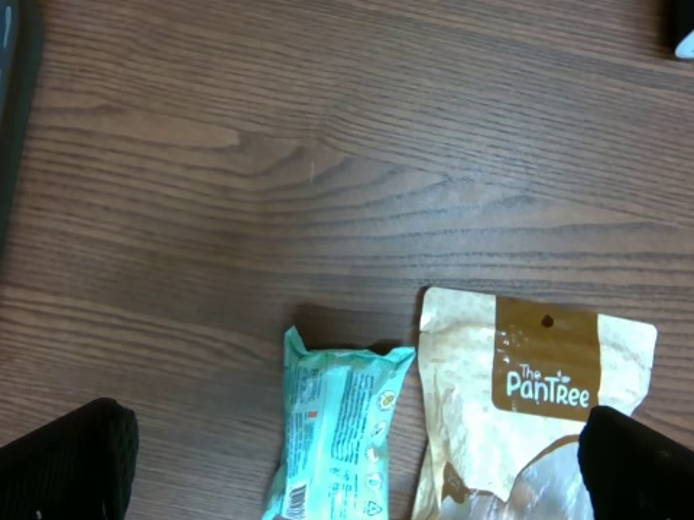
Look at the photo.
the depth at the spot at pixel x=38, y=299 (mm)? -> 293 millimetres
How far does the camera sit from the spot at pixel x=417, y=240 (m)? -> 0.29 metres
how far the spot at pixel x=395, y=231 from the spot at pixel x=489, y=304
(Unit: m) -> 0.07 metres
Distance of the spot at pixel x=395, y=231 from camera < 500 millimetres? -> yes
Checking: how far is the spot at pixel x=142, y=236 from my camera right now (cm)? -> 29 centimetres
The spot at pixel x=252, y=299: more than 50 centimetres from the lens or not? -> no
